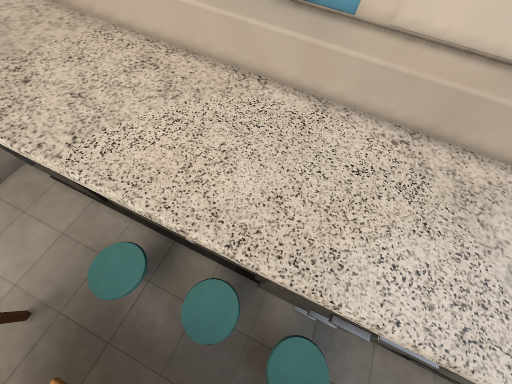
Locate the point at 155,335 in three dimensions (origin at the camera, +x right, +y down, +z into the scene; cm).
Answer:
(-82.2, 117.3, 166.1)

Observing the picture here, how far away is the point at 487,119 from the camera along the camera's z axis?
0.48 metres

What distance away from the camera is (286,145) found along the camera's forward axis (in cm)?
52.8

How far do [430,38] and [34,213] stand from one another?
313.0 centimetres

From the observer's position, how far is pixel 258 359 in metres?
1.63

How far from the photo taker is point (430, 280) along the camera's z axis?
400 millimetres

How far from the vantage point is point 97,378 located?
1524mm

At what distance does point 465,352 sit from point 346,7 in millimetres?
799

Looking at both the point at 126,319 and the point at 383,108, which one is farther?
the point at 126,319

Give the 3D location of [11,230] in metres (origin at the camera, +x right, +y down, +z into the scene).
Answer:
(-2.351, 0.370, 1.953)

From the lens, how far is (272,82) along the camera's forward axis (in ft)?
2.08

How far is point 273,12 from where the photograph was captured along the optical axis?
549mm

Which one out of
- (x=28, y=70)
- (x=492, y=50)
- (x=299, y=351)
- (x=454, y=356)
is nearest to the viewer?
(x=454, y=356)

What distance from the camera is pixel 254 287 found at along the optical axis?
186.2 centimetres

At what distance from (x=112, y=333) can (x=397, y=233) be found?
2.18 meters

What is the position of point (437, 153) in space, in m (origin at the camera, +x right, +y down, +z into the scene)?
(0.489, -0.104, 0.548)

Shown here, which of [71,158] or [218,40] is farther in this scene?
[218,40]

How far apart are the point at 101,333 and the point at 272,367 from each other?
139.6 centimetres

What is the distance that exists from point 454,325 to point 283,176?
16.62 inches

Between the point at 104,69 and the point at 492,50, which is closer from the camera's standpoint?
the point at 492,50

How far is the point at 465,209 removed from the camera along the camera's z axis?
0.48 meters

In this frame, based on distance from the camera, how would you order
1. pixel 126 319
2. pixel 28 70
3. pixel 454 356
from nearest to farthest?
pixel 454 356
pixel 28 70
pixel 126 319

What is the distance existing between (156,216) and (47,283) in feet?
7.33
